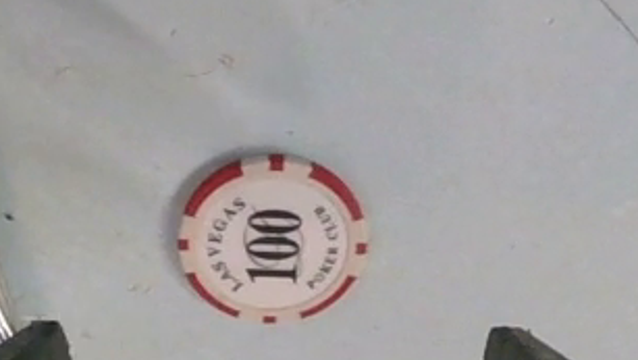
Verify: width of the red-and-white chip near <273, 227> > 4 inches? Return a boolean.

False

Estimate depth: the red-and-white chip near <273, 227>. Give it in inches.

8 inches or so.

